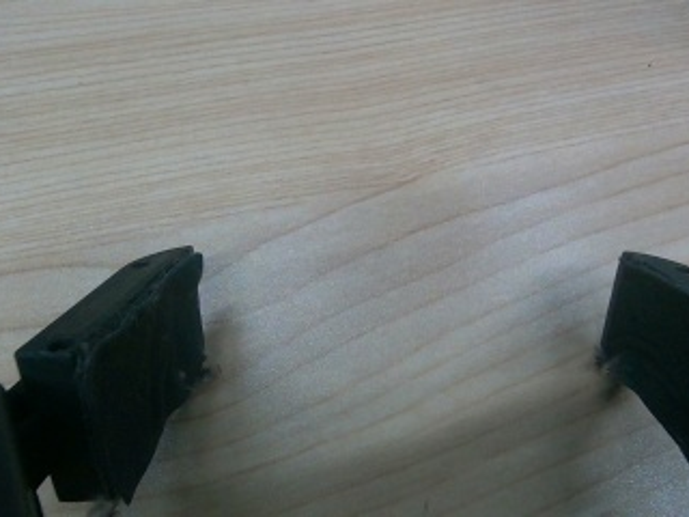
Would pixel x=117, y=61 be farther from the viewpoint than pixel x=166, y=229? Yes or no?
yes

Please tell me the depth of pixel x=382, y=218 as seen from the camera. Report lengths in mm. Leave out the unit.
116

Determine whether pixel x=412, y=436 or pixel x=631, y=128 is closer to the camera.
pixel x=412, y=436

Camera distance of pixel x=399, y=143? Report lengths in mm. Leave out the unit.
125

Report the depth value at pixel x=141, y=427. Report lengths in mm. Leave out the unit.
71

